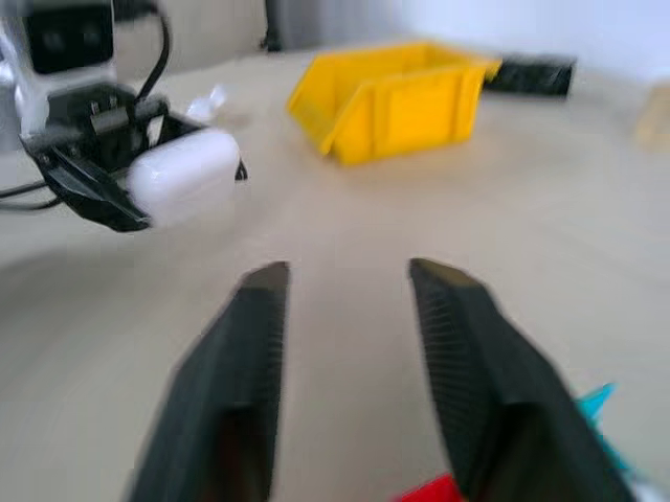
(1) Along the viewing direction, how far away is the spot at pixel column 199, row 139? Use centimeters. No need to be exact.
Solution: 21 cm
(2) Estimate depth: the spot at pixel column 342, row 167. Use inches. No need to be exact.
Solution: 15 in
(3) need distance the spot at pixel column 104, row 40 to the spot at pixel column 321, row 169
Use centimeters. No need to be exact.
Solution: 22 cm
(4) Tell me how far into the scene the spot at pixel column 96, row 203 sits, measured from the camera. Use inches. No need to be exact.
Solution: 8 in
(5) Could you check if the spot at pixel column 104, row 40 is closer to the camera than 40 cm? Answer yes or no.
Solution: yes
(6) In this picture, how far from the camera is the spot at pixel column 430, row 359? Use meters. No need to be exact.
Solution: 0.08 m
